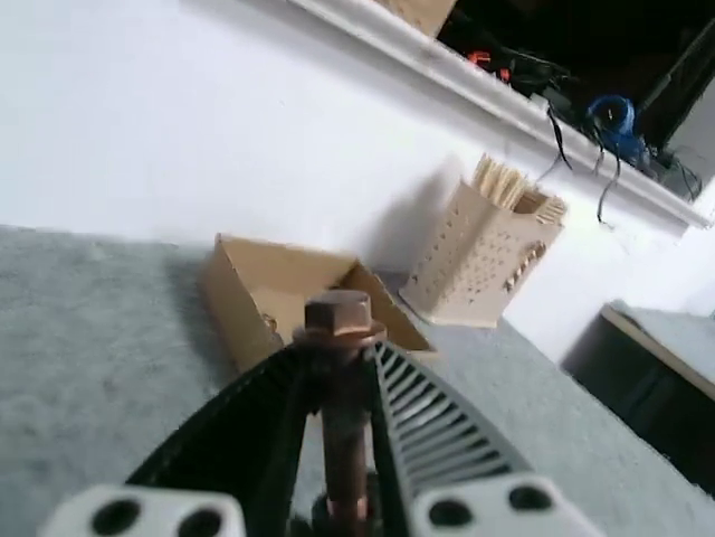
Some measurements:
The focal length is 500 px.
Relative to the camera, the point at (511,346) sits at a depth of 631 millimeters.
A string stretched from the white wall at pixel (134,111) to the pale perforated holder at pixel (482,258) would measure 369 millimeters.
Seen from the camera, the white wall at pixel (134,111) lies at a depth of 393 millimeters.
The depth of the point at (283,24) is 415 millimeters.
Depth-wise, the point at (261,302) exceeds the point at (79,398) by 174 millimeters.
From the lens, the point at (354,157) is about 529 millimeters away.
